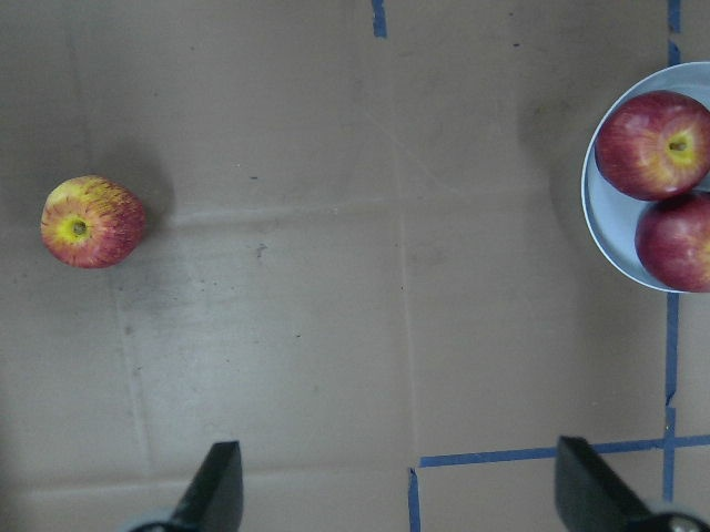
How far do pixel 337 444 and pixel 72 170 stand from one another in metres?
0.331

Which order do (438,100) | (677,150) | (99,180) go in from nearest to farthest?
(677,150) < (99,180) < (438,100)

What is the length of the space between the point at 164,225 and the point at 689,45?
456mm

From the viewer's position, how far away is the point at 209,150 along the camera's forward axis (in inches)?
16.86

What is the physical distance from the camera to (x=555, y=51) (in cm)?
41.5

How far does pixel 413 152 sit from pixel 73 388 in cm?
36.5

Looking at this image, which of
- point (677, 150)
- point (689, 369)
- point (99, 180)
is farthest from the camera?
point (689, 369)

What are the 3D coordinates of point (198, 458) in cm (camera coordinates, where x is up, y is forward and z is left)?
(-17.4, 47.0, 14.4)

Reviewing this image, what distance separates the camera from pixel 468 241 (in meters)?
0.439

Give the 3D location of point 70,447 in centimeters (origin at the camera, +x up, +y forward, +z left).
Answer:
(-16.4, 46.8, 26.1)

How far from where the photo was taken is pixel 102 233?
0.379 metres

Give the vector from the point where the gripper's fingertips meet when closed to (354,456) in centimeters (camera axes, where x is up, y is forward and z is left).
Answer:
(-11.4, 30.9, 1.4)

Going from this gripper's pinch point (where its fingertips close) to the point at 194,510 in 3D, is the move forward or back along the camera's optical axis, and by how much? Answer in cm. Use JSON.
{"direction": "back", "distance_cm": 4.9}

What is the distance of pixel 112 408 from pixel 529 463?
382 millimetres

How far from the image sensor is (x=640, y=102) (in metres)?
0.364

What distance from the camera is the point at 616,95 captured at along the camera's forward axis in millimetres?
419

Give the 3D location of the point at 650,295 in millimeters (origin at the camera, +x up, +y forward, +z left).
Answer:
(-24, 446, -255)

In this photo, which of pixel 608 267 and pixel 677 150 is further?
pixel 608 267

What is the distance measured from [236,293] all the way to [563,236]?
0.931 ft

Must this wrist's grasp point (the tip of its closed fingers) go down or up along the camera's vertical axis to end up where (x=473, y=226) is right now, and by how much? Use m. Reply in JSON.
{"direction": "up", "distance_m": 0.093}

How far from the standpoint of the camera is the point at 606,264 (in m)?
0.441

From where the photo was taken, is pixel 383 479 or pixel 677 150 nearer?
pixel 677 150

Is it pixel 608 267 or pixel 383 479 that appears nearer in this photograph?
pixel 608 267

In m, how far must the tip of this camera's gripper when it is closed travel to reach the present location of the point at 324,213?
0.297

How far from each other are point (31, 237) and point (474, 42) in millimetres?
406

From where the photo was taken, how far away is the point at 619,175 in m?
0.377

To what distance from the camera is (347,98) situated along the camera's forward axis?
421 mm
